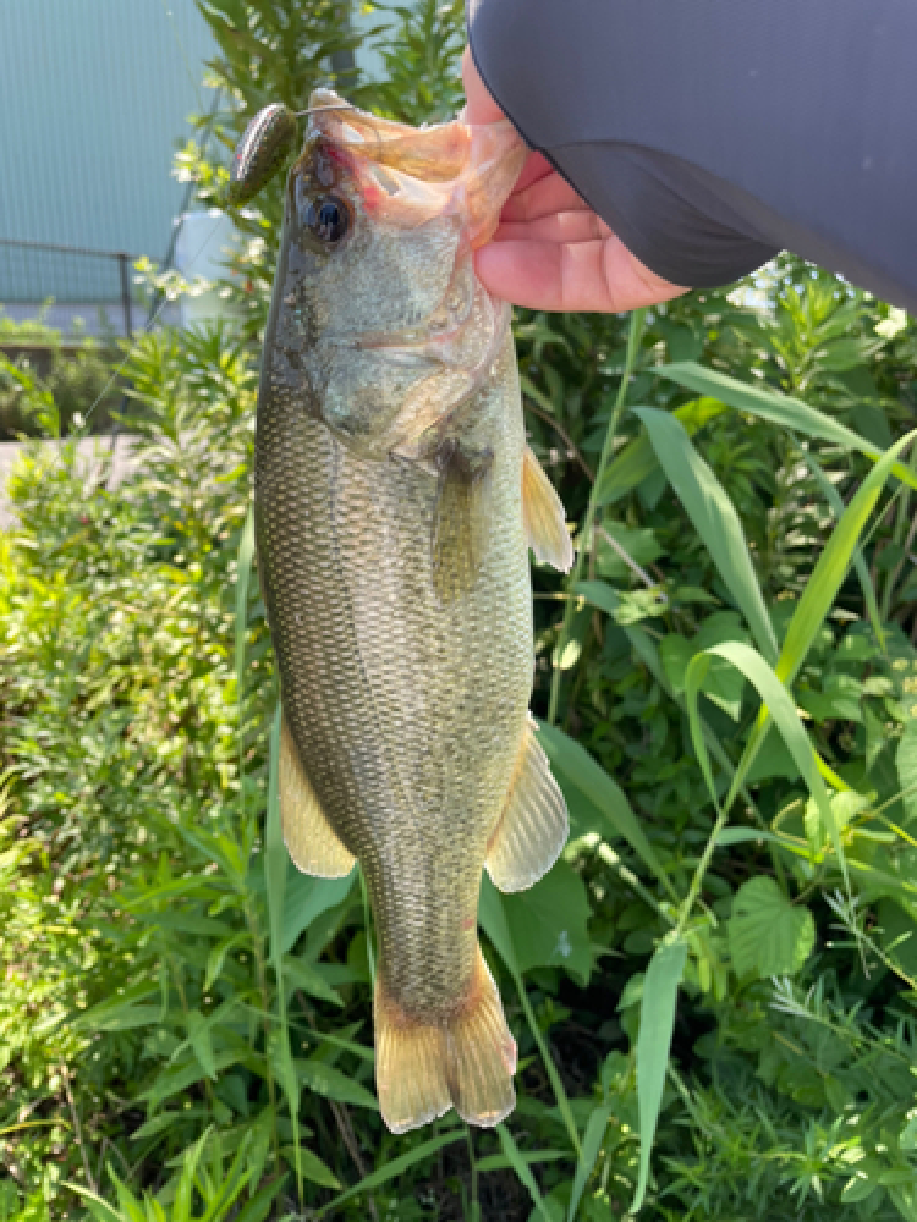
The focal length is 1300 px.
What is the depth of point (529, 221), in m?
0.470
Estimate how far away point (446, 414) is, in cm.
44.2
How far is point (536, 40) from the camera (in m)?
0.368
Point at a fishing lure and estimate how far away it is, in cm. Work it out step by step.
Pixel: (265, 150)
Opposite edges: (228, 204), (326, 106)
Apparent size = √((326 − 228)² + (204 − 106)²) = 139 px
True size ≈ 4.3 cm
Depth = focal length × true size / apparent size = 1300 × 4.3 / 139 = 40.2 cm
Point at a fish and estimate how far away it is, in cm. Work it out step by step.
Pixel: (409, 575)
Opposite edges: (380, 120), (438, 1110)
Apparent size = √((438 − 380)² + (1110 − 120)²) = 992 px
True size ≈ 33.9 cm
Depth = focal length × true size / apparent size = 1300 × 33.9 / 992 = 44.4 cm
